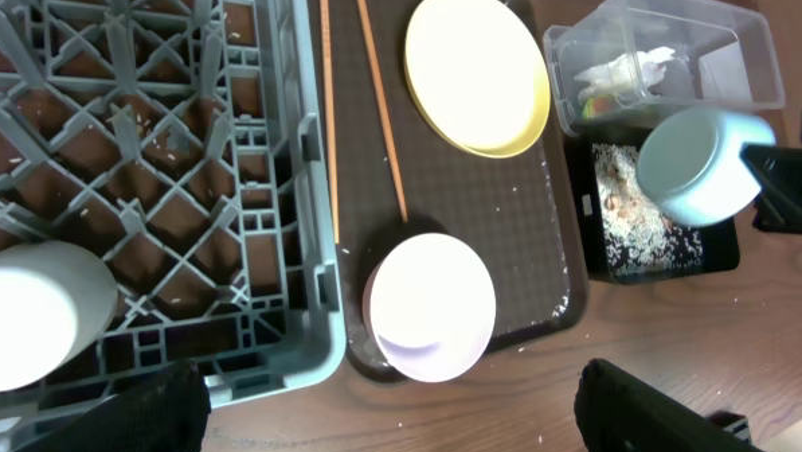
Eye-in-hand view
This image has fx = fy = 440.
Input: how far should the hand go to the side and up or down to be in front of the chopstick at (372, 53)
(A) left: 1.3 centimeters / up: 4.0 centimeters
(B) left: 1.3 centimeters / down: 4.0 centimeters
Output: A
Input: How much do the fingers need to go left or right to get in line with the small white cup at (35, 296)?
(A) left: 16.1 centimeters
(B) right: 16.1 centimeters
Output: A
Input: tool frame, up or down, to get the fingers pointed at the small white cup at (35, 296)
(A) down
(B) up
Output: A
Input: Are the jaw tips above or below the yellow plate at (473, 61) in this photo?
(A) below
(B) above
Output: A
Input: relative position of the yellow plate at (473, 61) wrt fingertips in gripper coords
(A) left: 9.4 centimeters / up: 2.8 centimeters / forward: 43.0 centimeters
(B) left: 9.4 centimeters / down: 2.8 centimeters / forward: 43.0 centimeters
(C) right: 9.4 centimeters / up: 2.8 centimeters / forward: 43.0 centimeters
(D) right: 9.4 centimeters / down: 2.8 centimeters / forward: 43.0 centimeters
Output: C
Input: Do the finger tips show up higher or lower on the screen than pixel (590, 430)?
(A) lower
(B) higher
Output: B
